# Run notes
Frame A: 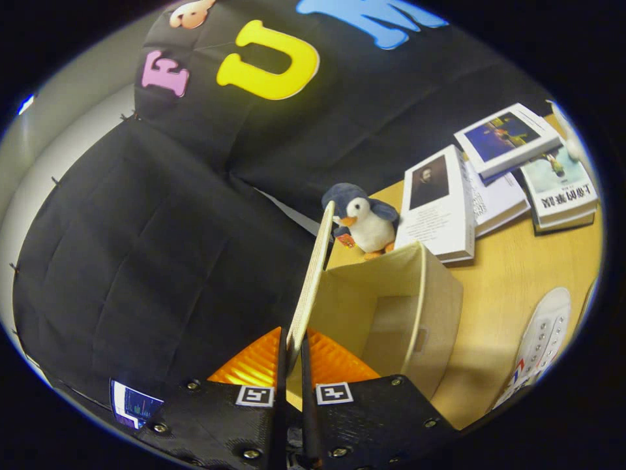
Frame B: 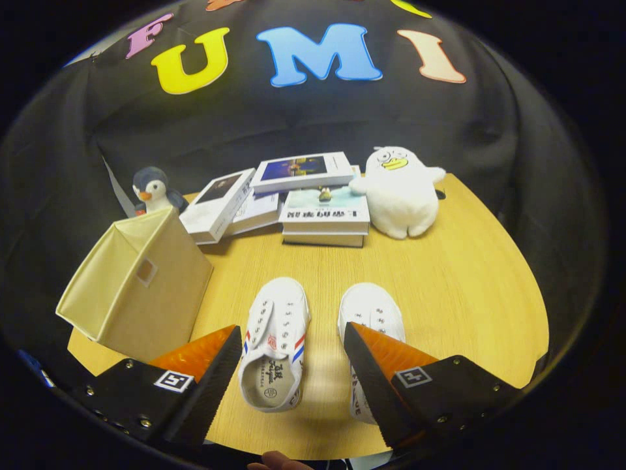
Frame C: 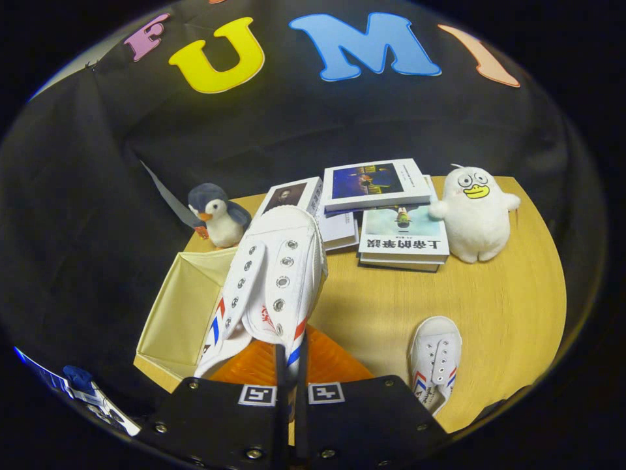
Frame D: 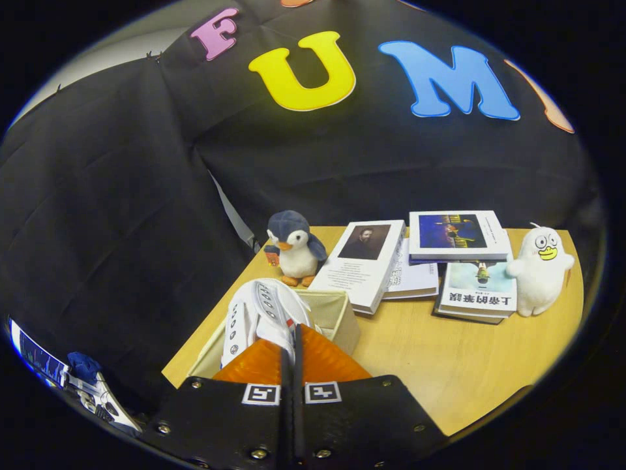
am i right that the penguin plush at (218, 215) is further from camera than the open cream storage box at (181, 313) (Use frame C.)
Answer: Yes.
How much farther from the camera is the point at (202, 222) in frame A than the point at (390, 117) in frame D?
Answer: 15.8 inches.
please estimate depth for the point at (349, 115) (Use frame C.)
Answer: 21.1 inches.
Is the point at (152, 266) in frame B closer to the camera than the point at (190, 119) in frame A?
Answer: Yes.
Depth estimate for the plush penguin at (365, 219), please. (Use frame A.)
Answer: 17.6 inches.
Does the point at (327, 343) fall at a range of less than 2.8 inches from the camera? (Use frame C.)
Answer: No.
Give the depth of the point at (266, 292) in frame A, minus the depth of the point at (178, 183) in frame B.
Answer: 7.8 inches.
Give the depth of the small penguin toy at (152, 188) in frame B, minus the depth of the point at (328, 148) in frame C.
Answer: -9.5 inches.
